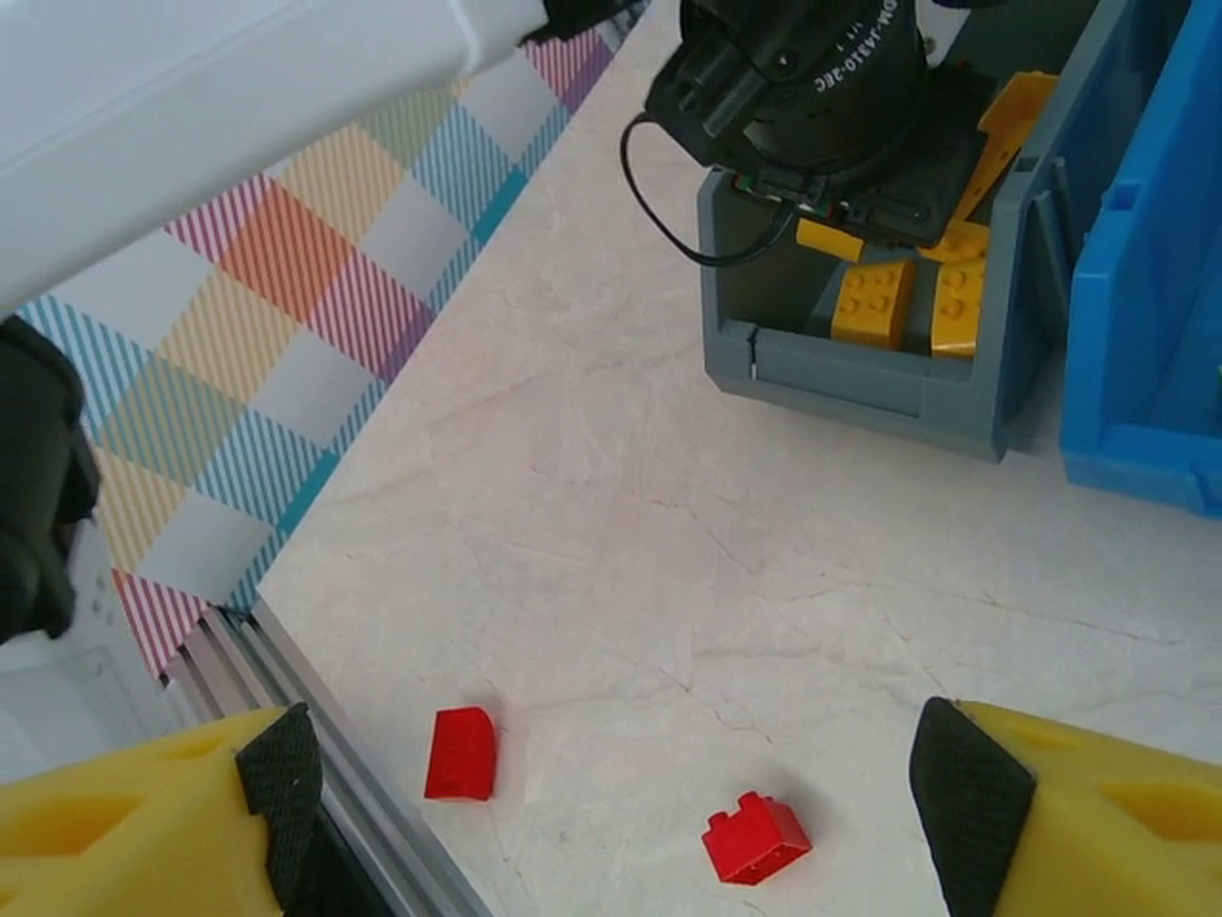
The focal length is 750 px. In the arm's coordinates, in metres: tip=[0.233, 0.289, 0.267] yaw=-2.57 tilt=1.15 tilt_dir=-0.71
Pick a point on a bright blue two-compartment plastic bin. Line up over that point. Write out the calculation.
Bright blue two-compartment plastic bin: at (1142, 363)
Where the gripper would land: (996, 898)
Offset right in the picture ≈ 0.108 m
Offset up in the picture ≈ 0.167 m
Picture right, in the arm's axes = (cos(yaw), sin(yaw)) = (cos(-2.57), sin(-2.57)) = (-0.841, -0.541)
Picture up, in the arm's axes = (-sin(yaw), cos(yaw)) = (0.541, -0.841)
Move = offset right * picture right + offset up * picture up = 0.108 * (-0.841, -0.541) + 0.167 * (0.541, -0.841) = (0.000, -0.199) m
Goal = tip + move = (0.233, 0.289) + (0.000, -0.199) = (0.233, 0.090) m
Distance to move = sqrt(0.000^2 + (-0.199)^2) = 0.199 m
Already lined up (within 0.02 m)? 0.199 >= 0.02, so no
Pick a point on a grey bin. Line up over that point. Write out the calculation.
Grey bin: at (770, 348)
Where the gripper would land: (996, 898)
Offset right in the picture ≈ -0.027 m
Offset up in the picture ≈ 0.232 m
Picture right, in the arm's axes = (cos(yaw), sin(yaw)) = (cos(-2.57), sin(-2.57)) = (-0.841, -0.541)
Picture up, in the arm's axes = (-sin(yaw), cos(yaw)) = (0.541, -0.841)
Move = offset right * picture right + offset up * picture up = -0.027 * (-0.841, -0.541) + 0.232 * (0.541, -0.841) = (0.148, -0.181) m
Goal = tip + move = (0.233, 0.289) + (0.148, -0.181) = (0.381, 0.108) m
Distance to move = sqrt(0.148^2 + (-0.181)^2) = 0.234 m
Already lined up (within 0.02 m)? 0.234 >= 0.02, so no
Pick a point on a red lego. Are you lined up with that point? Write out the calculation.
Red lego: at (753, 841)
Where the gripper would land: (996, 898)
Offset right in the picture ≈ -0.078 m
Offset up in the picture ≈ 0.021 m
Picture right, in the arm's axes = (cos(yaw), sin(yaw)) = (cos(-2.57), sin(-2.57)) = (-0.841, -0.541)
Picture up, in the arm's axes = (-sin(yaw), cos(yaw)) = (0.541, -0.841)
Move = offset right * picture right + offset up * picture up = -0.078 * (-0.841, -0.541) + 0.021 * (0.541, -0.841) = (0.077, 0.025) m
Goal = tip + move = (0.233, 0.289) + (0.077, 0.025) = (0.310, 0.314) m
Distance to move = sqrt(0.077^2 + 0.025^2) = 0.081 m
Lined up (within 0.02 m)? 0.081 >= 0.02, so no
